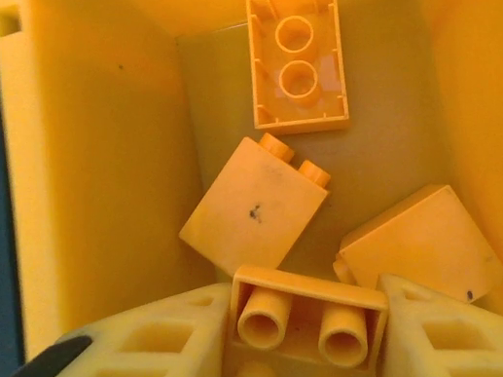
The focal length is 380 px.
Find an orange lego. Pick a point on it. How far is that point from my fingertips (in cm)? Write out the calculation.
Where the fingertips would meet: pixel (307, 297), depth ≈ 9.3 cm
Orange lego: pixel (296, 55), depth ≈ 13.2 cm
Ahead = object depth − fingertip depth = 13.2 − 9.3 = 3.9 cm
Right of the fingertips ≈ -0.4 cm
Down from the fingertips ≈ -7.0 cm
Distance = √(ahead² + right² + down²) = √(3.9² + (-0.4)² + (-7.0)²) = 8.0 cm
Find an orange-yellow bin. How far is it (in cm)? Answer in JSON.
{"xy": [101, 1], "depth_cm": 11.1}
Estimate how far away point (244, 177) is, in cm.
11.9
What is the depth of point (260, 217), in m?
0.118
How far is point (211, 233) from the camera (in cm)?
11.9
